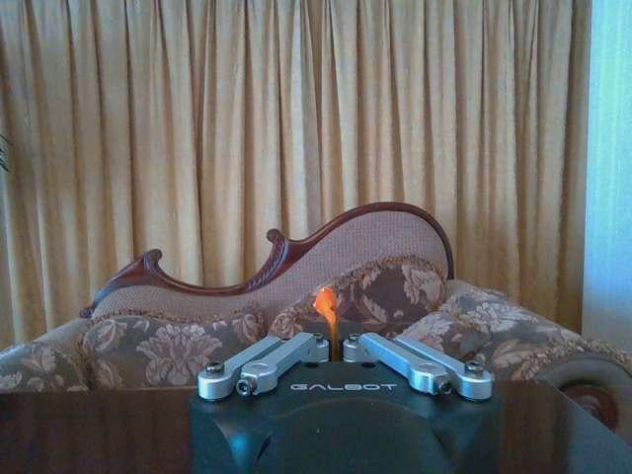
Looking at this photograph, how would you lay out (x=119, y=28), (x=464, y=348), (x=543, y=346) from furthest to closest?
1. (x=119, y=28)
2. (x=464, y=348)
3. (x=543, y=346)

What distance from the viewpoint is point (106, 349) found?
146.7 cm

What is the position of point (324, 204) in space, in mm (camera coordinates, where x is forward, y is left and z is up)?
(2317, -77, 210)

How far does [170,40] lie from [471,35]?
174.4cm

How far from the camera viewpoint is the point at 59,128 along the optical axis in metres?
2.224

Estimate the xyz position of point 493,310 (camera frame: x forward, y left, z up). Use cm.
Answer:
(127.9, -60.5, -23.5)

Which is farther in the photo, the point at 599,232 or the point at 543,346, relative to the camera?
the point at 599,232

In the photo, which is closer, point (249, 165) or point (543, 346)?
point (543, 346)

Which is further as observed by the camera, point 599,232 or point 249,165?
point 249,165

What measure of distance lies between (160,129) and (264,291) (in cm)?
120.9

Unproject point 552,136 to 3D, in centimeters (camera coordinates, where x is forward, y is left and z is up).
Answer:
(229.2, -144.3, 61.9)

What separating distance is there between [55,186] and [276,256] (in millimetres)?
1476

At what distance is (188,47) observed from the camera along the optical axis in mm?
2189

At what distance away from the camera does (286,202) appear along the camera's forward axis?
89.89 inches

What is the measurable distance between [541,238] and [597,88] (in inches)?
35.53

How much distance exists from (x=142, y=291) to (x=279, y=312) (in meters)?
0.628

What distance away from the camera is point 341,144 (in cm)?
228.8

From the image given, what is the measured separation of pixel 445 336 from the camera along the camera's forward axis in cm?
117.5

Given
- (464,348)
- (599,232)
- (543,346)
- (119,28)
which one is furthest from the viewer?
(119,28)

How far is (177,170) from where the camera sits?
2.263 m

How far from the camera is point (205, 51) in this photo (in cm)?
220.4

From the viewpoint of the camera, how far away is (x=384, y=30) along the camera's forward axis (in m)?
2.236

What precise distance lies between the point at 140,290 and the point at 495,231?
2006 mm
